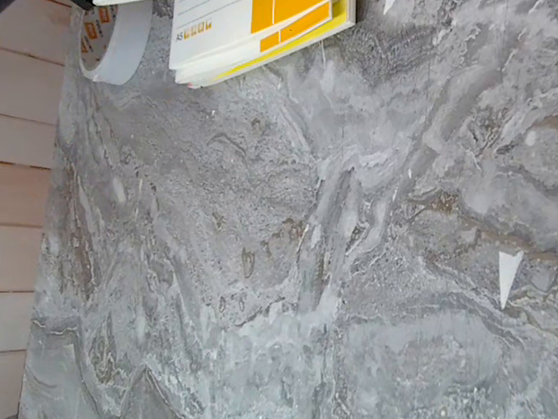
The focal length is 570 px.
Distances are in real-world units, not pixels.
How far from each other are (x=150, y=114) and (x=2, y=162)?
299 millimetres

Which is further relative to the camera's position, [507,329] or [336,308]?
[336,308]

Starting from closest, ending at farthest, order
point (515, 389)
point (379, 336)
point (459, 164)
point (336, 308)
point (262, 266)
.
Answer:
1. point (515, 389)
2. point (459, 164)
3. point (379, 336)
4. point (336, 308)
5. point (262, 266)

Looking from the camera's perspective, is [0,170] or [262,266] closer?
[262,266]

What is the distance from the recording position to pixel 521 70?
0.649 feet

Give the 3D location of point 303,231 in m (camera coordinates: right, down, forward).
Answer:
(0.015, 0.010, 0.299)

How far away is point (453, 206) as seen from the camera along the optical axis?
8.63 inches

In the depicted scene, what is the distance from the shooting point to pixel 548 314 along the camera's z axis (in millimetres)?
181

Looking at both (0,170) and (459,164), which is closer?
(459,164)

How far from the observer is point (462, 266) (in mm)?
214

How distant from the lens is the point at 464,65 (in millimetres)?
221

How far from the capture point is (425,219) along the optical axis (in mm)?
231

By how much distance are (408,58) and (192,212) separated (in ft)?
0.65

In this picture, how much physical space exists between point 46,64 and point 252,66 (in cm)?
44.7

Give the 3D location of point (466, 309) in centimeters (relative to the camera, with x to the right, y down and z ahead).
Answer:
(7.3, 3.6, 21.0)

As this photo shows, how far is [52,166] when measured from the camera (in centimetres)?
65.7

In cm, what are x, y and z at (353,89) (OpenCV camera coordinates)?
(3.8, -5.5, 27.7)

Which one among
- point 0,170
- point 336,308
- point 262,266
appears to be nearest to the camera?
point 336,308

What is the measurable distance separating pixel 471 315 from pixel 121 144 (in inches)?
14.64

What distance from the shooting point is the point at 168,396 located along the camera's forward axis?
15.76 inches

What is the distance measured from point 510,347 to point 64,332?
1.512 ft

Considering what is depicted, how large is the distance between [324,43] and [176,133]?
163 mm

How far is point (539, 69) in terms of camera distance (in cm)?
19.2
